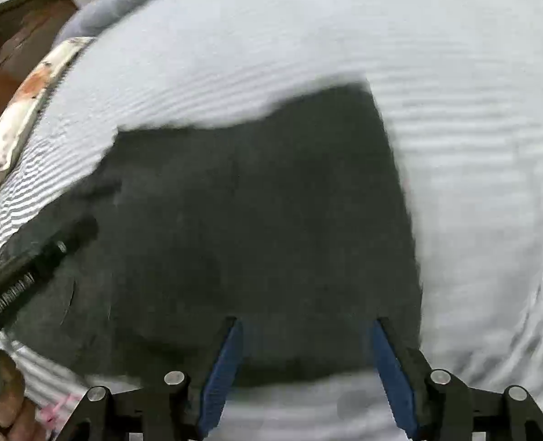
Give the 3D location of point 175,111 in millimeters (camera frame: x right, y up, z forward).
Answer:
(-111, 124, 289)

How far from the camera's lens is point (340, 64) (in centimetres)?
24.5

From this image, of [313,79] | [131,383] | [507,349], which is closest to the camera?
[507,349]

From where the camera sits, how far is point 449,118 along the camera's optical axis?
0.613ft

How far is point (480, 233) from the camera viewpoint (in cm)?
14.7

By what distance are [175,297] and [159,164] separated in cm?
13.1

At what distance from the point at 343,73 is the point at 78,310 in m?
0.351

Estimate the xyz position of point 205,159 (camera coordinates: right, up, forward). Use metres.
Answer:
(-0.058, 0.054, 0.239)

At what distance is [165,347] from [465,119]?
0.977 ft

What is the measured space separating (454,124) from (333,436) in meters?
0.245

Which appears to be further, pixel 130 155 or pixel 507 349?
pixel 130 155

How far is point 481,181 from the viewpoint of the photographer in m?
0.159

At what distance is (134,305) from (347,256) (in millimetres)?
172

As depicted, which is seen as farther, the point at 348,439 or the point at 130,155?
the point at 130,155

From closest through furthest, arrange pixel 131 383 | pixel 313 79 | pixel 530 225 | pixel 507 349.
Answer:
pixel 507 349, pixel 530 225, pixel 131 383, pixel 313 79

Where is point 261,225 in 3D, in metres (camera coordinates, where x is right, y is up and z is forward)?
(-0.007, -0.003, 0.200)

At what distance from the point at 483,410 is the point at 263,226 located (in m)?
0.171

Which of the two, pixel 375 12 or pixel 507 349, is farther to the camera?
pixel 375 12

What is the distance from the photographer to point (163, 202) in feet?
0.771

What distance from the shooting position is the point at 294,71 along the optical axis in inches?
10.15

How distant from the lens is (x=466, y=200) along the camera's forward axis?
15.8 centimetres

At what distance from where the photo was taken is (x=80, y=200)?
0.275 meters

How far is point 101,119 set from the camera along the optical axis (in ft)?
1.171
